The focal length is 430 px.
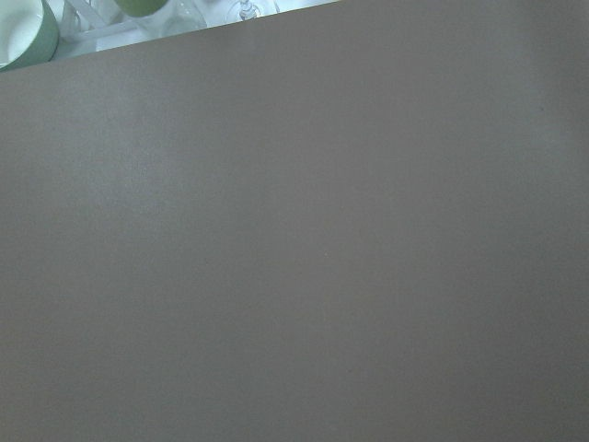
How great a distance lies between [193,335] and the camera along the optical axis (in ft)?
1.135

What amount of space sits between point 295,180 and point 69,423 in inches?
10.81

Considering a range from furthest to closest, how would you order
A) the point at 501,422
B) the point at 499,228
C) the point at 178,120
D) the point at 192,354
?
1. the point at 178,120
2. the point at 192,354
3. the point at 499,228
4. the point at 501,422

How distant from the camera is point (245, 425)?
0.320m

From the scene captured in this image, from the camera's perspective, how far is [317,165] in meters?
0.358

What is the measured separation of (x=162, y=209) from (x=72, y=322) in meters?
0.126

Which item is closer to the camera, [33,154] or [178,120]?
[178,120]

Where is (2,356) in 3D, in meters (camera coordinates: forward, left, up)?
(0.381, 0.262, -0.119)

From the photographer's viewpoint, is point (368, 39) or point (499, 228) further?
point (368, 39)

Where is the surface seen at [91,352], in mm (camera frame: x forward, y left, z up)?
(362, 172, -109)

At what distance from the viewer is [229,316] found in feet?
1.127

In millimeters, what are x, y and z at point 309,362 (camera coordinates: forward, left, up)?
(321, -11, -104)

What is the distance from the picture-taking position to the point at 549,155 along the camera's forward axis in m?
0.318

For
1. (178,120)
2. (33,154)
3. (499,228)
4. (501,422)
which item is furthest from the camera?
(33,154)

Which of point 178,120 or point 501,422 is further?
point 178,120

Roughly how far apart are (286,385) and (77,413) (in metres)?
0.179

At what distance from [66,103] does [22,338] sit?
0.232 m

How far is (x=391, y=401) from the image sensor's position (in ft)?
0.992

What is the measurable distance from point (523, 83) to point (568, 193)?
0.095m

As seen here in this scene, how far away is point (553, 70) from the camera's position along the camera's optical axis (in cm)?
33.3

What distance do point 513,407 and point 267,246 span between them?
0.686 feet

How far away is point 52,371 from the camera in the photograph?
0.366 meters

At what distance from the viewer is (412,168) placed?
1.113 feet
